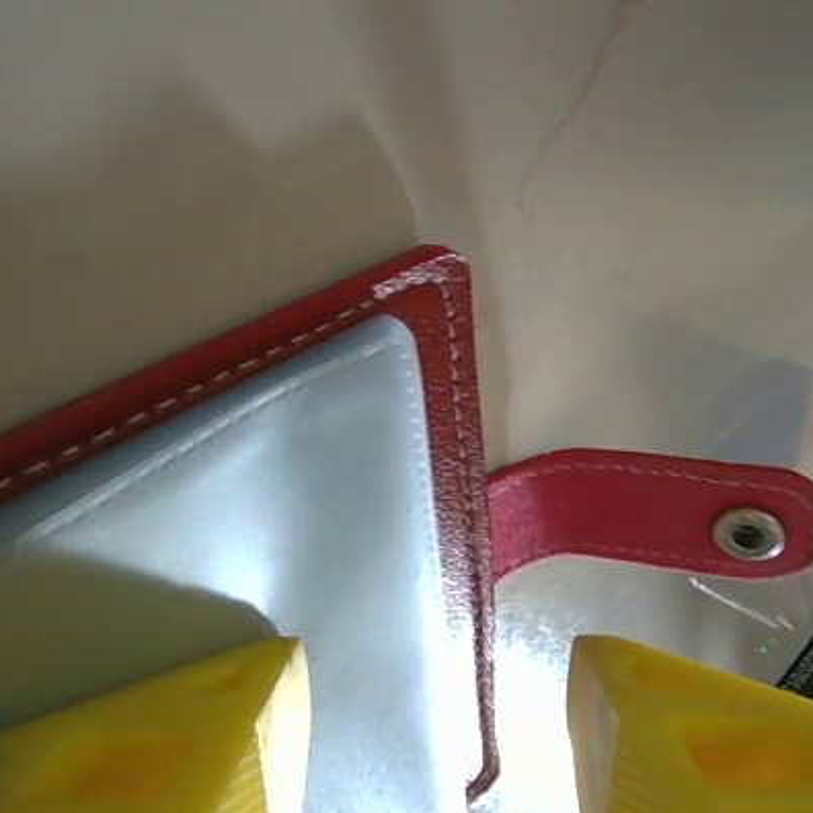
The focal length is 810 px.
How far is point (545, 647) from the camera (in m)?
0.156
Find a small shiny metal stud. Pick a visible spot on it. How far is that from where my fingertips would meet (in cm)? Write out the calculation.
Where the fingertips would meet: pixel (437, 676), depth ≈ 9.4 cm
Small shiny metal stud: pixel (748, 532), depth ≈ 11.9 cm
Forward = object depth - fingertip depth = 11.9 - 9.4 = 2.5 cm
Right of the fingertips ≈ 4.6 cm
Down from the fingertips ≈ -1.2 cm
Total distance = √(forward² + right² + down²) = √(2.5² + 4.6² + (-1.2)²) = 5.4 cm
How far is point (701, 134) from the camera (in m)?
0.131
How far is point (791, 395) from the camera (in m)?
0.210
